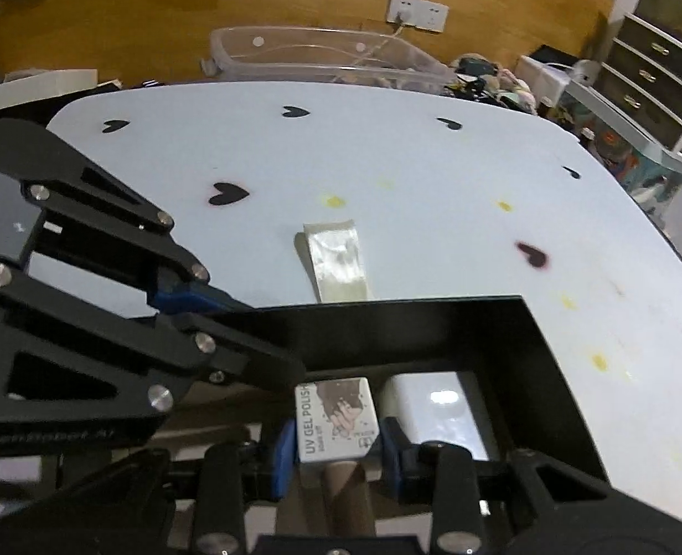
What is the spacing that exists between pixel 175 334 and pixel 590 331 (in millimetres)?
276

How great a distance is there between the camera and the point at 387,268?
10.30 inches

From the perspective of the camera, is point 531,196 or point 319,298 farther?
point 531,196

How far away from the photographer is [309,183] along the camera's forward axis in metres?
0.31

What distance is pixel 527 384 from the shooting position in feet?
0.51

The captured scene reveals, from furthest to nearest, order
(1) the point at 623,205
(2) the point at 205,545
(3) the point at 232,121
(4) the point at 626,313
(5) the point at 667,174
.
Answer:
(5) the point at 667,174 > (1) the point at 623,205 > (3) the point at 232,121 > (4) the point at 626,313 > (2) the point at 205,545

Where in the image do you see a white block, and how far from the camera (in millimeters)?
(437, 415), 162 millimeters

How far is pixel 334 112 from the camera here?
41.1cm

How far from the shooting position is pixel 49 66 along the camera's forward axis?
754mm

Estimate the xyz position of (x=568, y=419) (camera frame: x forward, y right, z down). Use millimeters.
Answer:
(132, 87, 52)

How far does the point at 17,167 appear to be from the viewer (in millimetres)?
96

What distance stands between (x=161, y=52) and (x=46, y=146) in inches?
37.97

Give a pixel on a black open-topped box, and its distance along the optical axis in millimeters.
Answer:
[543, 349], 148 millimeters

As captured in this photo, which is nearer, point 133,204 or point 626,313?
point 133,204

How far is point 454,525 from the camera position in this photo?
5.6 centimetres

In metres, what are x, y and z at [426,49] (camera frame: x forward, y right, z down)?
(1.020, 0.236, -0.650)

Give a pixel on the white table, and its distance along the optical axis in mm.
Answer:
[388, 159], 359 mm

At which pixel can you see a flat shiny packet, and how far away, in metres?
[338,260], 0.250 metres

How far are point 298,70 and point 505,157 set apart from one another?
0.946ft

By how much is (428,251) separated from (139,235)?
0.20m

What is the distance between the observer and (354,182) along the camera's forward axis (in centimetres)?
32.3

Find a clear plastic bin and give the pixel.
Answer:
[322,57]
